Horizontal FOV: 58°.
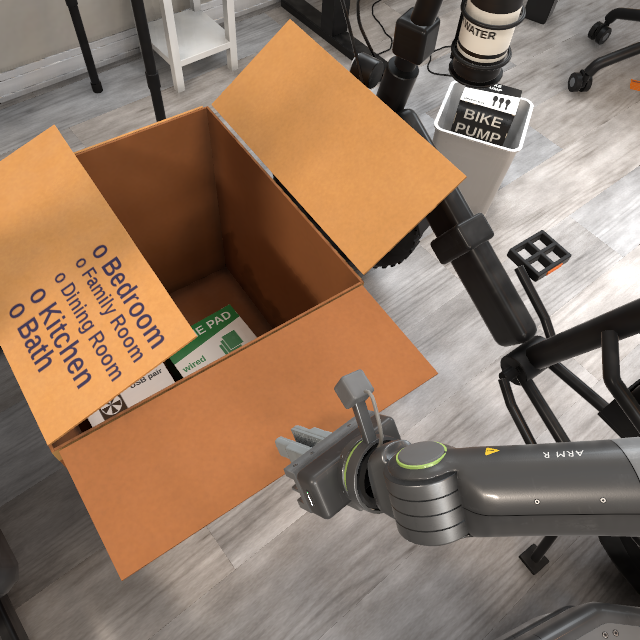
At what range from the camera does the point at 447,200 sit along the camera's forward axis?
38.44 inches

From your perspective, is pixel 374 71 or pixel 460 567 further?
pixel 460 567

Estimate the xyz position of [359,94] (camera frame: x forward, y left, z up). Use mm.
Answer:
(894, -61, 350)

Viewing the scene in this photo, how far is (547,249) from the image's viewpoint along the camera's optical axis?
3.523ft

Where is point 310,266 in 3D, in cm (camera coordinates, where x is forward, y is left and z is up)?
(96.0, 1.6, 8.9)

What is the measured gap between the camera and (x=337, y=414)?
2.348 ft

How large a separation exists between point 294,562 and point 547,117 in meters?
1.515

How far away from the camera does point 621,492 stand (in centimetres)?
38.8

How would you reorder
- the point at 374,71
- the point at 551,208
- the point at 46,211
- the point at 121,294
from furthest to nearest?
the point at 551,208 > the point at 374,71 > the point at 46,211 > the point at 121,294

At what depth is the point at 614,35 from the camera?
6.827 ft

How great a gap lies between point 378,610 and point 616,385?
1.872ft

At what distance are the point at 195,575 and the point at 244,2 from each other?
1814 millimetres

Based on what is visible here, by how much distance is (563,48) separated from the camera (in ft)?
6.610

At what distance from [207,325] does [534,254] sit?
0.661m

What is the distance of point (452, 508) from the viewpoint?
442mm

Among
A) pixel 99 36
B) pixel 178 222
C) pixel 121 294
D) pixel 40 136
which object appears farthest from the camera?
pixel 99 36

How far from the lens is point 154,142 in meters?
1.007

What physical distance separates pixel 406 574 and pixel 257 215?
71.2 cm

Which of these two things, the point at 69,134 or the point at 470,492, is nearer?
the point at 470,492

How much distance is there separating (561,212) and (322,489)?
1.327 meters

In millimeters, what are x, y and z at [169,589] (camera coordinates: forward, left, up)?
(1014, 265, -475)

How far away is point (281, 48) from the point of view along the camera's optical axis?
975 millimetres

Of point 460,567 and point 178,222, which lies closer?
point 460,567
